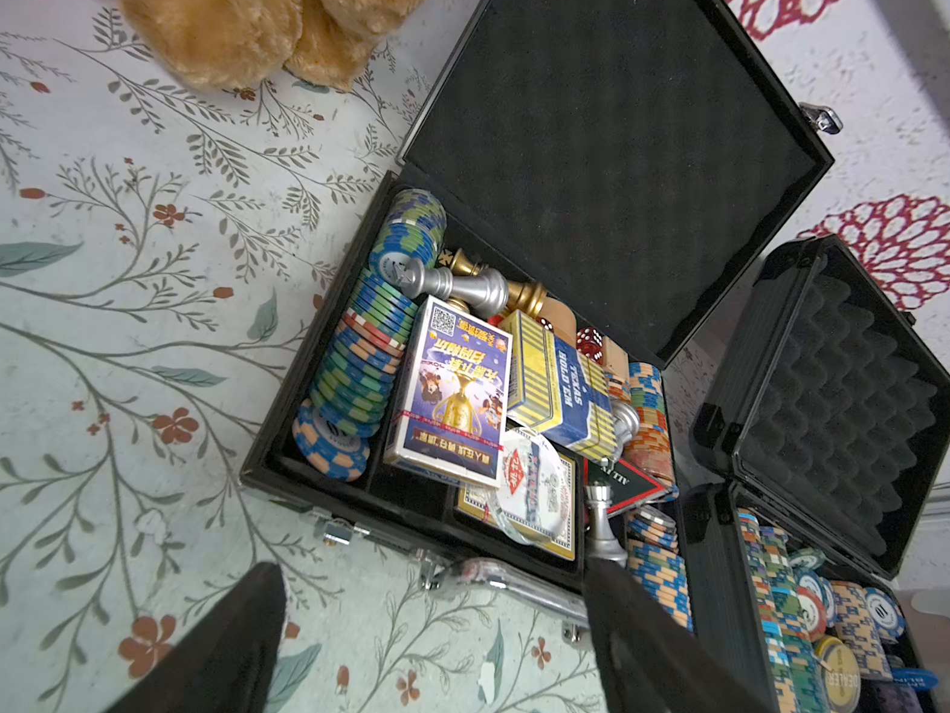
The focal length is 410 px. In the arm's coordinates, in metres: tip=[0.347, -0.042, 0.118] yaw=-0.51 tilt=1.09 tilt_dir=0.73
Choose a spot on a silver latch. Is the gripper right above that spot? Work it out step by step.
Silver latch: at (822, 115)
Where the gripper would land: (309, 590)
Offset right in the image ≈ 0.274 m
Offset up in the image ≈ 0.290 m
Image right, in the arm's axes = (cos(yaw), sin(yaw)) = (cos(-0.51), sin(-0.51)) = (0.873, -0.488)
Image up, in the arm's axes = (-sin(yaw), cos(yaw)) = (0.488, 0.873)
Move = offset right · image right + offset up · image up = 0.274 · (0.873, -0.488) + 0.290 · (0.488, 0.873) = (0.381, 0.119) m
New position = tip + move = (0.347, -0.042) + (0.381, 0.119) = (0.728, 0.077) m
Length of the move = √(0.381² + 0.119²) = 0.399 m
Lined up (within 0.02 m)? 0.399 ≥ 0.02, so no
